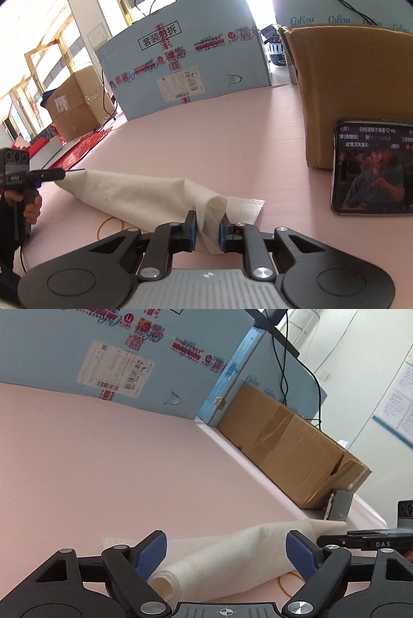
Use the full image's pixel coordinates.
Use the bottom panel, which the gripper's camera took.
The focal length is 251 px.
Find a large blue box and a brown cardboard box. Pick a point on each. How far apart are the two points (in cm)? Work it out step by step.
Large blue box: pixel (109, 335), depth: about 31.9 cm
Brown cardboard box: pixel (291, 456), depth: about 49.3 cm
Offset across the image: about 36.3 cm
Depth offset = 49.3 - 31.9 = 17.4 cm
Distance = sqrt(offset across the image^2 + depth offset^2) = sqrt(36.3^2 + 17.4^2) = 40.3 cm
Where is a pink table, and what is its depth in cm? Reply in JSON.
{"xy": [92, 451], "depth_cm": 25.4}
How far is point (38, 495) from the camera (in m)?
0.159
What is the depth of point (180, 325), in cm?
39.1
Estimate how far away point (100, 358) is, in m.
0.334
